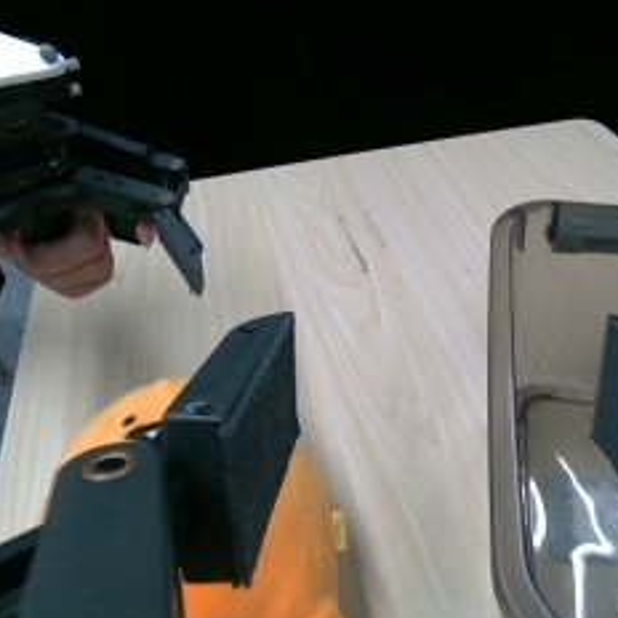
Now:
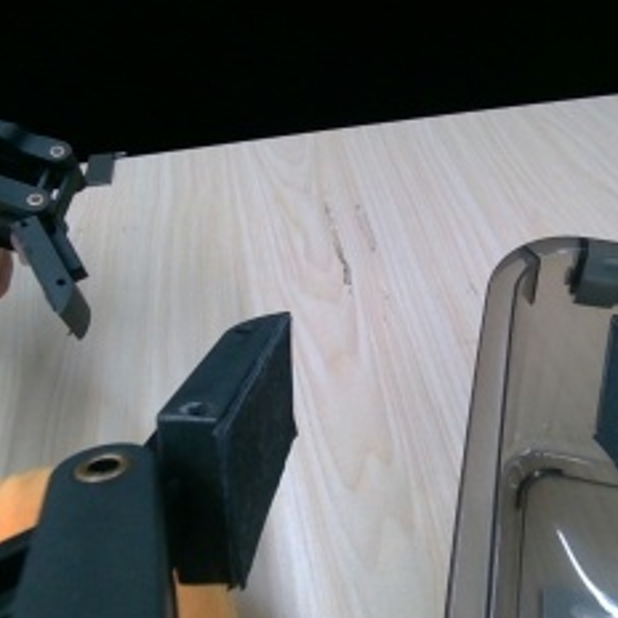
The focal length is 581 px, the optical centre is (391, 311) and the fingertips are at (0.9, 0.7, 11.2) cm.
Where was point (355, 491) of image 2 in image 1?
[391, 420]
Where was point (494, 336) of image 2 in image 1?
[500, 277]
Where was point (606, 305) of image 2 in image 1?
[575, 251]
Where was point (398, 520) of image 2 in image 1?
[428, 438]
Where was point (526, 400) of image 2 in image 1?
[523, 334]
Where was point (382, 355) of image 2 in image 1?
[400, 324]
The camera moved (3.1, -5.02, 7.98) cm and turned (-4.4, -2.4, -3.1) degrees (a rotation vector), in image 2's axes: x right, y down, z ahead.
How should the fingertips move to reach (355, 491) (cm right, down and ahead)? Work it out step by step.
In image 1: (391, 420)
Lens distortion: small
Corrected for the turn = (391, 420) rotated by (4.4, 2.4, 3.1) degrees = (411, 375)
Parallax in y = 375 - 491 = -116 px
Pixels from centre = 375 - 311 = 64 px
Depth = (focal length · move down - pixels from centre · move ahead) / parallax = (581 · (-5.02) - 64 · 7.98) / (-116) = (-2916.62 - 510.72) / (-116) = -3427.34 / (-116) = 29.5 cm
Right of the camera = (x - centre x) · depth / focal length = (355 - 391) · 29.5 / 581 = -1.8 cm
Down from the camera = (y - centre y) · depth / focal length = (491 - 311) · 29.5 / 581 = 9.1 cm
From the fingertips = (right, down, depth) - fingertips = (-1.8, 9.1, 29.5) - (0.9, 0.7, 11.2) = (-2.7, 8.4, 18.3) cm
Would the fingertips close on that exact spot? no
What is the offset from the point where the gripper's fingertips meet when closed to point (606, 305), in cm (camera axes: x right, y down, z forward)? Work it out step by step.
In image 1: (575, 251)
Lens distortion: small
Corrected for the turn = (575, 251) rotated by (4.4, 2.4, 3.1) degrees = (609, 215)
Parallax in y = 215 - 305 = -90 px
Pixels from centre = 215 - 311 = -96 px
Depth = (focal length · move down - pixels from centre · move ahead) / parallax = (581 · (-5.02) - (-96) · 7.98) / (-90) = (-2916.62 - (-766.08)) / (-90) = -2150.54 / (-90) = 23.9 cm
Right of the camera = (x - centre x) · depth / focal length = (606 - 391) · 23.9 / 581 = 8.8 cm
Down from the camera = (y - centre y) · depth / focal length = (305 - 311) · 23.9 / 581 = -0.2 cm
From the fingertips = (right, down, depth) - fingertips = (8.8, -0.2, 23.9) - (0.9, 0.7, 11.2) = (7.9, -0.9, 12.7) cm
Would the fingertips close on that exact spot? no
